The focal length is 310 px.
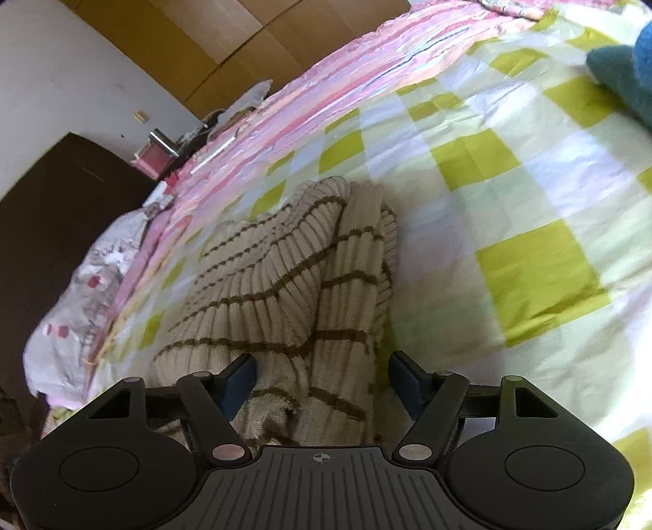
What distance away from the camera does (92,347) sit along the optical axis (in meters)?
0.548

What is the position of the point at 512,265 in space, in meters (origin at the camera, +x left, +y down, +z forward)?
(-0.092, -0.001, 0.138)

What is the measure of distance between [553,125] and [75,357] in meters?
0.846

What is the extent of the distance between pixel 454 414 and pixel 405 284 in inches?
4.40

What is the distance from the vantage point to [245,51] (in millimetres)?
1699

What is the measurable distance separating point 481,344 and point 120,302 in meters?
0.788

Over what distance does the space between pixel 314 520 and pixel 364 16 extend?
219.2 cm

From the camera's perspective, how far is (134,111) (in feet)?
5.144

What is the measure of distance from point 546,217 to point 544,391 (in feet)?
0.301

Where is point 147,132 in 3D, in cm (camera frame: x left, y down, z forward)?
(109.0, -83.0, 161.4)

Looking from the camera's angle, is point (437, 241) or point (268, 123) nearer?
point (437, 241)

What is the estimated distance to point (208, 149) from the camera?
3.746 feet

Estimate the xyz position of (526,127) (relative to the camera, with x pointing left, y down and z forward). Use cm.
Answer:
(-14.3, -10.0, 17.9)

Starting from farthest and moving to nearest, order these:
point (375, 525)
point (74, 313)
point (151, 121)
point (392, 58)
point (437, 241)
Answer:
point (151, 121) > point (74, 313) > point (392, 58) > point (437, 241) > point (375, 525)

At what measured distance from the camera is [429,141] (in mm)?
238

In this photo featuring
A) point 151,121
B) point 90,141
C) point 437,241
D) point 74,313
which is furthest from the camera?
point 151,121

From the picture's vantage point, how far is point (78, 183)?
1.029 m

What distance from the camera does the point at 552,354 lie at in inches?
4.03

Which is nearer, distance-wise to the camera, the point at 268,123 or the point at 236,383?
the point at 236,383

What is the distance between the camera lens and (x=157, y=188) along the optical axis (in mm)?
1208

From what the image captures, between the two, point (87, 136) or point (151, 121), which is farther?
point (151, 121)

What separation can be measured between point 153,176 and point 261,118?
863 millimetres

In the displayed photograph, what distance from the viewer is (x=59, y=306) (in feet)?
1.943
